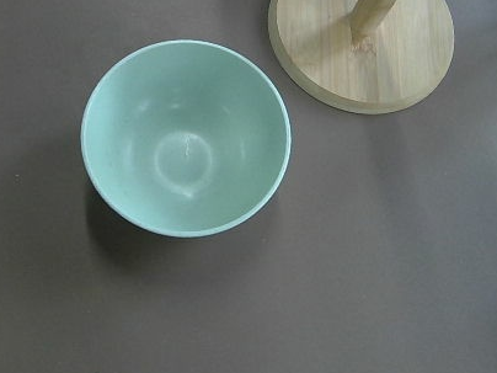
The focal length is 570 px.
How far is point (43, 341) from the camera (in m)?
0.367
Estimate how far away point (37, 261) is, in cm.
38.4
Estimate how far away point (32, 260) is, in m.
0.385
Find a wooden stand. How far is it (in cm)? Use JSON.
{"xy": [361, 24], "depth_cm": 43.4}
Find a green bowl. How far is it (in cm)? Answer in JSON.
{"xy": [185, 131], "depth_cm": 40.9}
